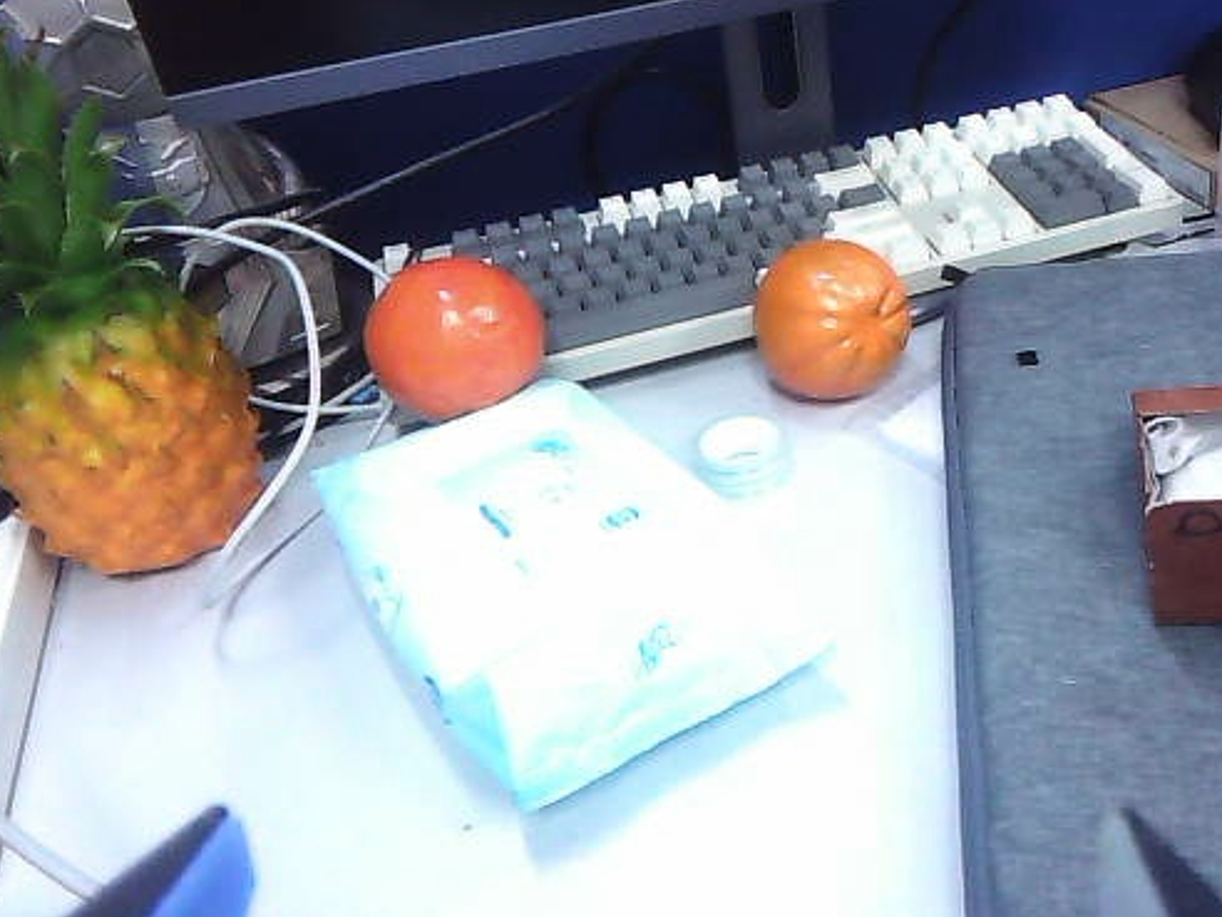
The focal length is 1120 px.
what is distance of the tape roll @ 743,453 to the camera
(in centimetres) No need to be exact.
50 centimetres
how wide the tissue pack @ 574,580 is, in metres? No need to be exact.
0.13 metres
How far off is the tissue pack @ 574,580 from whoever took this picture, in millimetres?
396 millimetres
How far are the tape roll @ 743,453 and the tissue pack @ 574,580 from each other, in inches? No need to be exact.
5 inches
